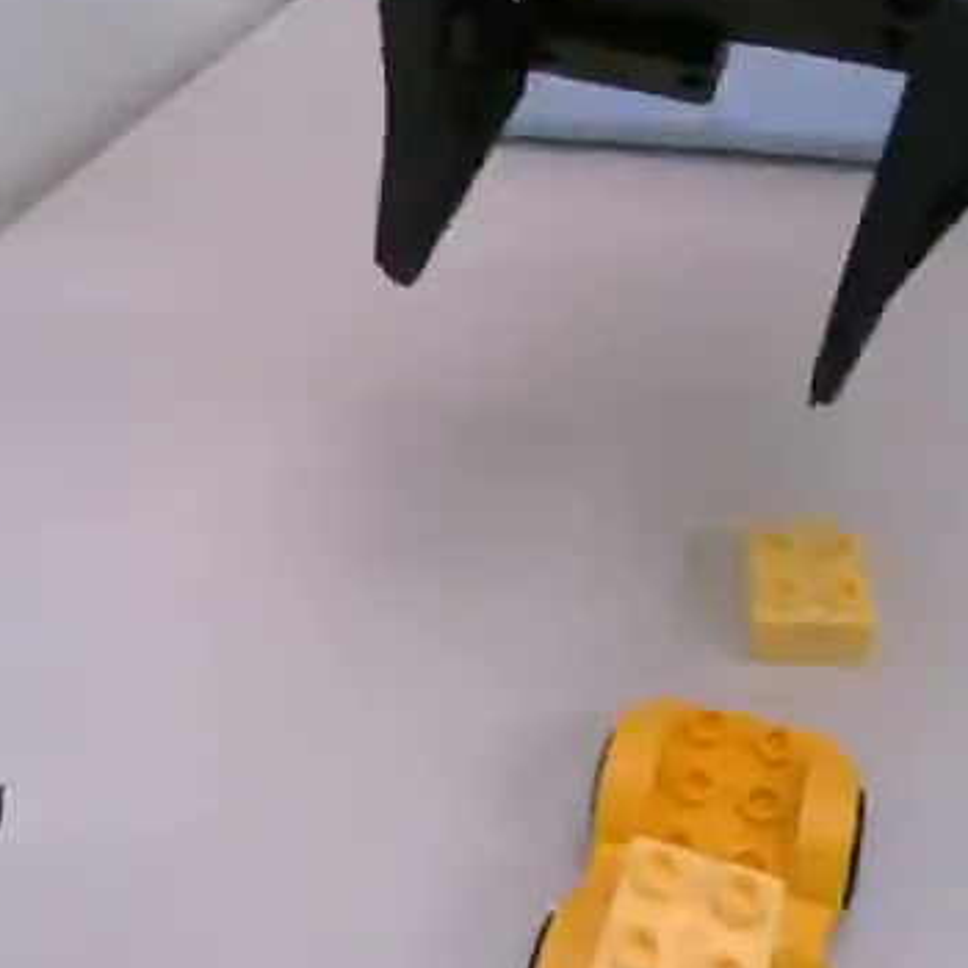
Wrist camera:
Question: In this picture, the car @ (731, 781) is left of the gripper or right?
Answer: right

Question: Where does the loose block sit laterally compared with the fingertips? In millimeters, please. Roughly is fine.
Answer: right 83 millimetres

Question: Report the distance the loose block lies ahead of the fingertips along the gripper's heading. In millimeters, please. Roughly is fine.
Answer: 167 millimetres

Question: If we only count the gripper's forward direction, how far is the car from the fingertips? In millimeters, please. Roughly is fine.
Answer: 111 millimetres

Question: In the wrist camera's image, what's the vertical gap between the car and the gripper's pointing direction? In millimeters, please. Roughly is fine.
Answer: down 122 millimetres

